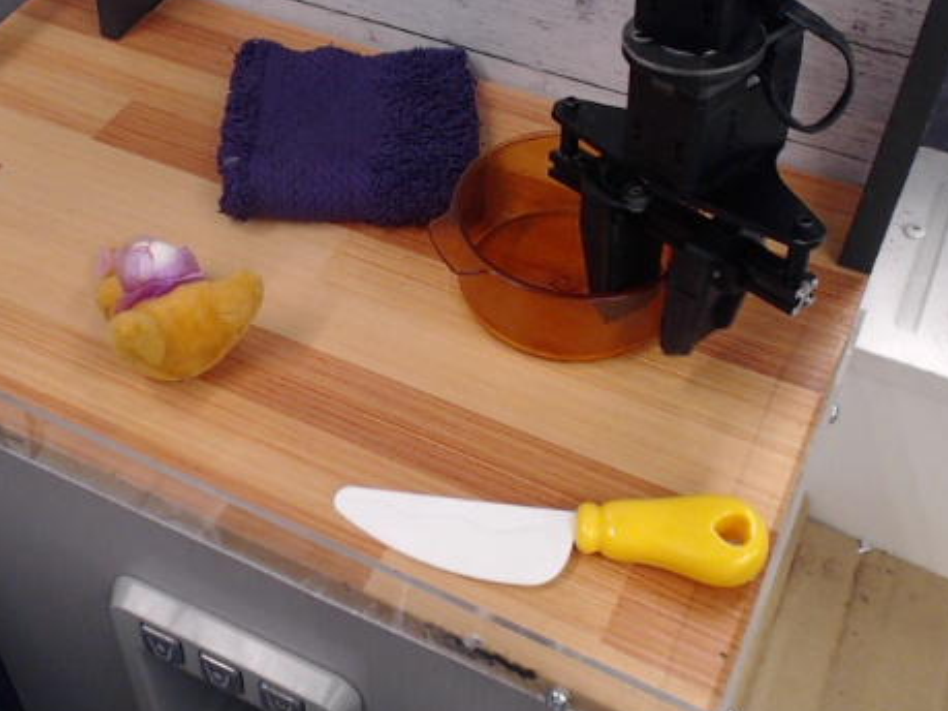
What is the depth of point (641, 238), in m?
0.425
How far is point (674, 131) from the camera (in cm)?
36.9
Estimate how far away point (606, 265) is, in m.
0.420
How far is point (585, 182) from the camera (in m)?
0.411
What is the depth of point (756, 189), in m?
0.377
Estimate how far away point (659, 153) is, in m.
0.379
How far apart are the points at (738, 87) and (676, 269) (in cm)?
6.0
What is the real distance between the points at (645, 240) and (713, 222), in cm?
4.4
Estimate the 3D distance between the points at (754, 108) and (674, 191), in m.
0.034
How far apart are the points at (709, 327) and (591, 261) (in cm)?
4.4
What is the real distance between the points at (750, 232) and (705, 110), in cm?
4.7
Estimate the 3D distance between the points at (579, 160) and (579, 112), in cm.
1.8
